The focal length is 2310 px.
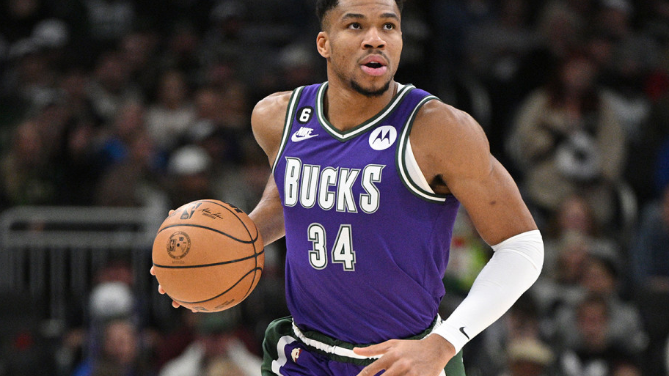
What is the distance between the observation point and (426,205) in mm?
8751

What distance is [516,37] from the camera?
2503 centimetres

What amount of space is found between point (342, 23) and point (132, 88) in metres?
14.4

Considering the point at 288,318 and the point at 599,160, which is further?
the point at 599,160

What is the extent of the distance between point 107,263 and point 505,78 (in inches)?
230

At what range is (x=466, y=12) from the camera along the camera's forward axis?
25465 millimetres

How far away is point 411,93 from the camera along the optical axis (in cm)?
909

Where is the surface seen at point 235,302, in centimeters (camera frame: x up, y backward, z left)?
(-46, -934, 40)

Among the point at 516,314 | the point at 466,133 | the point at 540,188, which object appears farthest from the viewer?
the point at 540,188

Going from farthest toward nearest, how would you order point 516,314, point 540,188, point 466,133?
point 540,188
point 516,314
point 466,133

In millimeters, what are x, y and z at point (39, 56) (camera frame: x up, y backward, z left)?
(1333, -23362, 2982)

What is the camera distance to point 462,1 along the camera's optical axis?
25591 millimetres

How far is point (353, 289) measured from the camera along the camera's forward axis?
8.79 m

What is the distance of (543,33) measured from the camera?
970 inches

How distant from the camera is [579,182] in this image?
21.1 m

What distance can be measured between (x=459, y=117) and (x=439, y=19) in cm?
1666

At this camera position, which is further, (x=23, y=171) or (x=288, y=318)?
(x=23, y=171)

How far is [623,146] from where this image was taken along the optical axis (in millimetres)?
21939

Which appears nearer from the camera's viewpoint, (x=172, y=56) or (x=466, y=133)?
(x=466, y=133)

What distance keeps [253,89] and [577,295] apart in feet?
19.7

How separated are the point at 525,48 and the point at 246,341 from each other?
7408 millimetres

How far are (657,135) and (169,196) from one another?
5.35 meters

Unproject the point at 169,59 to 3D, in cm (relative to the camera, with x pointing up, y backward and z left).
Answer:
(135, -2426, 173)
